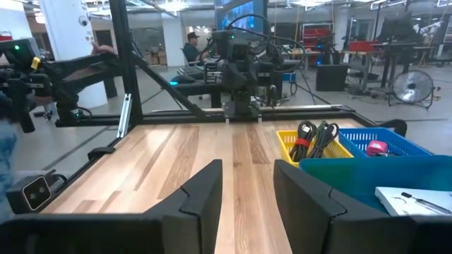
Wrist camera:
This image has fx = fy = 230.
lateral correction for the white box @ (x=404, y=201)	right
TCP to the white box along tool axis (cm)	18.1
